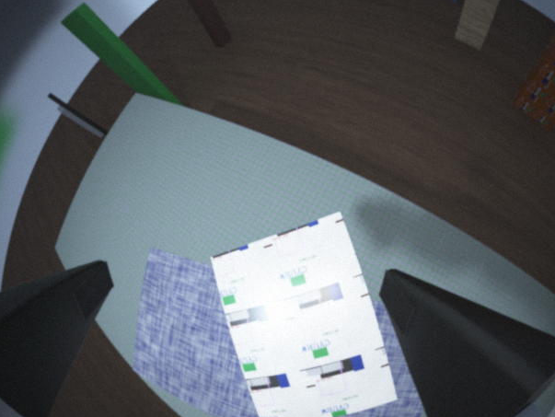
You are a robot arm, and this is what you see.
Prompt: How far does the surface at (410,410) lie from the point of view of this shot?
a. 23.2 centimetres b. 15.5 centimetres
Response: a.

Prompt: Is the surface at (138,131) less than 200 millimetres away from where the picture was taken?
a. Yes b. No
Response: b.

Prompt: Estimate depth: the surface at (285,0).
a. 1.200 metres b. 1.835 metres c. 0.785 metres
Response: b.

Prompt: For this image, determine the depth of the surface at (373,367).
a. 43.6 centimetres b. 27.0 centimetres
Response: b.

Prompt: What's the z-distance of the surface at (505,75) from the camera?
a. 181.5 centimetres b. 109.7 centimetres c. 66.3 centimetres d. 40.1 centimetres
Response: b.

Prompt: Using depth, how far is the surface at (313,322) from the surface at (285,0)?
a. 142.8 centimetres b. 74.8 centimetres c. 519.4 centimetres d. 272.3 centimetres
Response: d.

